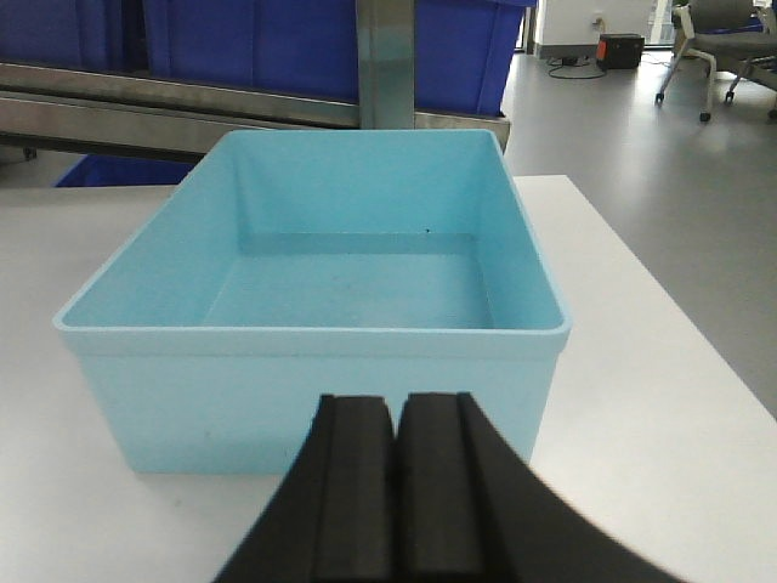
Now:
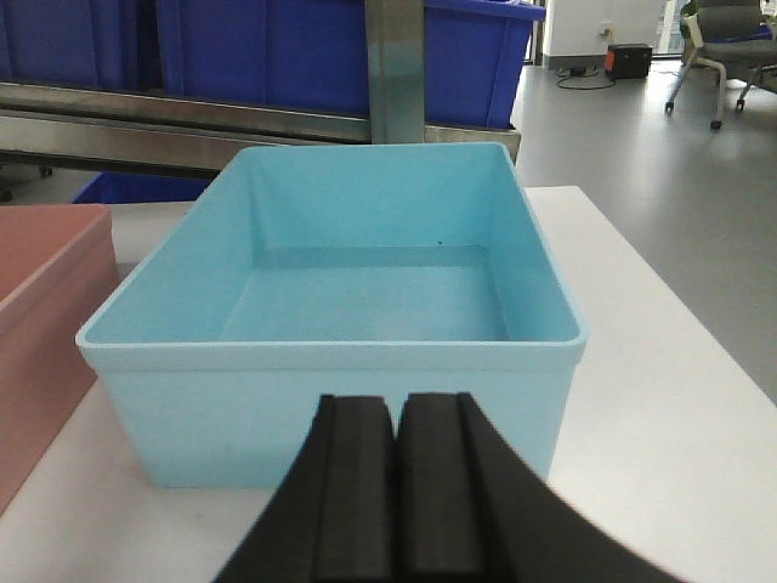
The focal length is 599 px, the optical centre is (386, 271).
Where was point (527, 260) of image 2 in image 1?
[514, 248]
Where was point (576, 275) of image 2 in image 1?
[562, 264]
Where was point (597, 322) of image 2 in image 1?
[583, 311]
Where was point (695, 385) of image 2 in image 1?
[677, 375]
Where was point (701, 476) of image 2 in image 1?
[682, 465]
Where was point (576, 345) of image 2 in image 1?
[559, 333]
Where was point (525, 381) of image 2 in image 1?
[508, 370]
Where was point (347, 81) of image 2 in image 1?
[336, 65]
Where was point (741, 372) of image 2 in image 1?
[723, 362]
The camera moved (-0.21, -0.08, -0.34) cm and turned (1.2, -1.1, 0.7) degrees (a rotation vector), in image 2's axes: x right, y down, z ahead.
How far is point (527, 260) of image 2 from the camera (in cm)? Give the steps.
Same point in image 1: (514, 248)
Lens distortion: small
With the camera's turn undone = (514, 248) rotated by (-1.2, 1.1, -0.7) degrees = (526, 259)
Disparity in x = 526 - 527 = -1 px, too small to triangulate
Depth ≈ 38.9 cm
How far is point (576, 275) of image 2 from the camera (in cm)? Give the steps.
Same point in image 1: (562, 264)
Lens distortion: small
With the camera's turn undone = (562, 264) rotated by (-1.2, 1.1, -0.7) degrees = (575, 274)
Disparity in x = 575 - 576 = -1 px, too small to triangulate
Depth ≈ 53.3 cm
